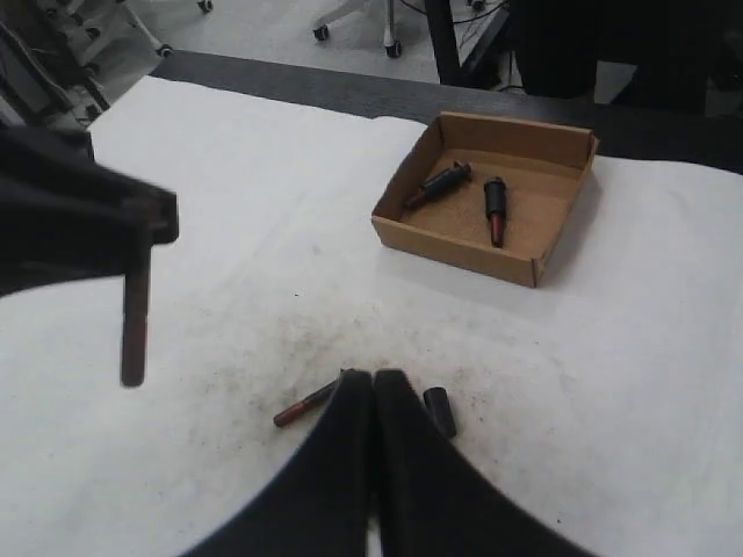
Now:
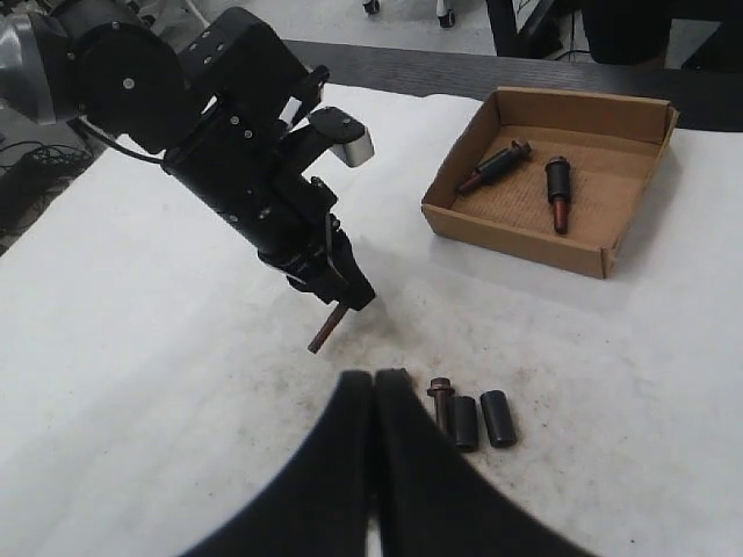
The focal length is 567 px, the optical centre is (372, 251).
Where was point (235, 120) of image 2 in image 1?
moved
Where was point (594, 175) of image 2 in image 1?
[527, 195]
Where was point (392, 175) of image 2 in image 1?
[343, 190]
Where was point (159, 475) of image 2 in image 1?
[106, 477]
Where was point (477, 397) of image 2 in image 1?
[421, 394]
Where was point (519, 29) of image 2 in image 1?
[461, 63]
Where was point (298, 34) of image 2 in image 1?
[253, 54]
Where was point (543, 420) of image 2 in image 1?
[480, 414]
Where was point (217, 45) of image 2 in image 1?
moved
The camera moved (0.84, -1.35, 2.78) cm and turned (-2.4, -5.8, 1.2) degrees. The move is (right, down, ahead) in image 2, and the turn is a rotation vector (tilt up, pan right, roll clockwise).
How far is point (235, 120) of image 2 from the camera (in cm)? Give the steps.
Match in image 1: it moved, so can't triangulate
Depth by eye ~ 35.3 cm
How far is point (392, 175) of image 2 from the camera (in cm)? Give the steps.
Match in image 1: (343, 190)
Lens distortion: small
Without the rotation = (343, 190) rotated by (2.4, 5.8, -1.2) degrees = (399, 166)
Parallax in y = 166 - 175 = -9 px, too small to triangulate
Depth by eye ~ 57.3 cm
